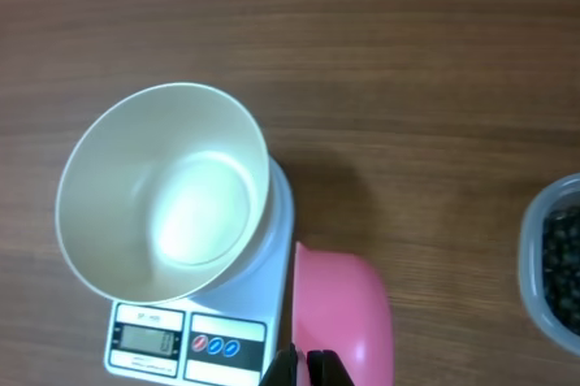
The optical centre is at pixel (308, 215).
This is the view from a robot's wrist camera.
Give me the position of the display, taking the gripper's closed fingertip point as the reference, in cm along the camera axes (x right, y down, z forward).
[-13.3, 7.1, 26.2]
